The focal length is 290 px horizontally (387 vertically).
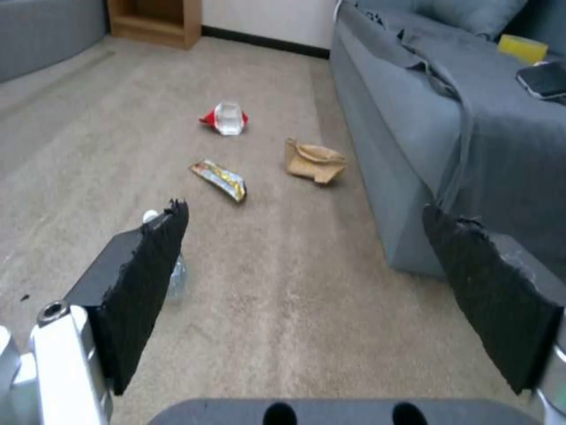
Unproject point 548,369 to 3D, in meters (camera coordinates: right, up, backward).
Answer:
(0.069, -0.030, -0.075)

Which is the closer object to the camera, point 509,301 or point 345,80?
point 509,301

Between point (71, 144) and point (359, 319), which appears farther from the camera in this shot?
point (71, 144)

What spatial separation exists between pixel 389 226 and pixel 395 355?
0.750 feet

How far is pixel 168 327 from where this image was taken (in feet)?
1.555

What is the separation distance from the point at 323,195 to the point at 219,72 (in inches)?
33.45

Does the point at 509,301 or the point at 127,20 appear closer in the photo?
the point at 509,301

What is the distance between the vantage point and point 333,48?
1569mm

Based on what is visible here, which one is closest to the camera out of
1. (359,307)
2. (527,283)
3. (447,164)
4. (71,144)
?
(527,283)

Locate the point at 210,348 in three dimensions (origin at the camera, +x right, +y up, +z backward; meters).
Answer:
(-0.118, -0.161, -0.460)

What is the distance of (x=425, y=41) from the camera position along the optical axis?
712 millimetres

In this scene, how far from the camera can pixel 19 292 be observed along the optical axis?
47.6cm

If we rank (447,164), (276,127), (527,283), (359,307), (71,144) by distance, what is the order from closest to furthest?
(527,283) → (447,164) → (359,307) → (71,144) → (276,127)

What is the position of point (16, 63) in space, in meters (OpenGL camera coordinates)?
(-0.935, 0.398, -1.001)

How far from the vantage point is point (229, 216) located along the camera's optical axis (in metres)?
0.683

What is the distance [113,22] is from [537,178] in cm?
180.4

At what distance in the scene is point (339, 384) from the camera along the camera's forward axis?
17.83 inches

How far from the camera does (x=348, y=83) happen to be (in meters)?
1.154

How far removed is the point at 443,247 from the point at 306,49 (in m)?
1.910

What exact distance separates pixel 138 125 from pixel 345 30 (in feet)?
2.938

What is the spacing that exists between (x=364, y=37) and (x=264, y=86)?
20.55 inches

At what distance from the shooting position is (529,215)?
486 mm

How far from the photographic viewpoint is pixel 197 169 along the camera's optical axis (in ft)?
2.565
